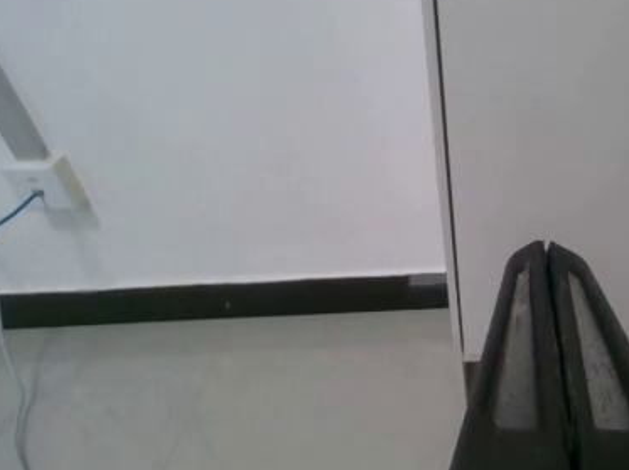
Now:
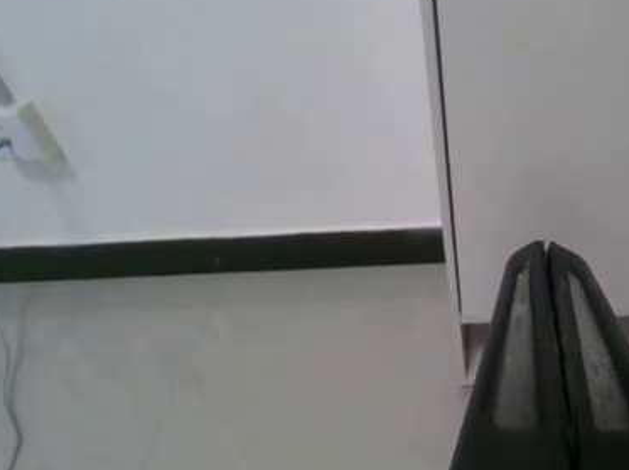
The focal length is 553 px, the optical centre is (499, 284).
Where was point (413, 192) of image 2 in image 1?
[416, 239]
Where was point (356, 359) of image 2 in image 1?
[360, 400]
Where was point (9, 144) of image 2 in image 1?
[41, 194]
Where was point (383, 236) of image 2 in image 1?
[388, 282]
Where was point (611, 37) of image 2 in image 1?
[597, 91]
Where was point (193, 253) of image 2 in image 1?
[205, 298]
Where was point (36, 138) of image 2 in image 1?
[66, 189]
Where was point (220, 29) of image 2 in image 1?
[241, 90]
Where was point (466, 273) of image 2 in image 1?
[468, 309]
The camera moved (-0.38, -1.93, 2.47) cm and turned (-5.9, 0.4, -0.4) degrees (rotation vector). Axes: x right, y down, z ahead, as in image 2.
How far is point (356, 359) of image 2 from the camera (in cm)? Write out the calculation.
Same point in image 1: (360, 400)
Lens distortion: small
Corrected for the turn = (360, 400) rotated by (5.9, -0.4, 0.4) degrees = (358, 341)
Disparity in y = 341 − 359 = -18 px
Pixels from centre = 341 − 284 = 57 px
Depth = (focal length × move down − pixels from centre × move ahead) / disparity = (553 × (-1.93) − 57 × 2.47) / (-18) = (-1067.29 − 140.79) / (-18) = -1208.08 / (-18) = 67.1 cm
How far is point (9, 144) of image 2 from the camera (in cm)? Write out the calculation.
Same point in image 1: (41, 194)
Lens distortion: too large to triangulate
Estimated depth ≈ 60.8 cm
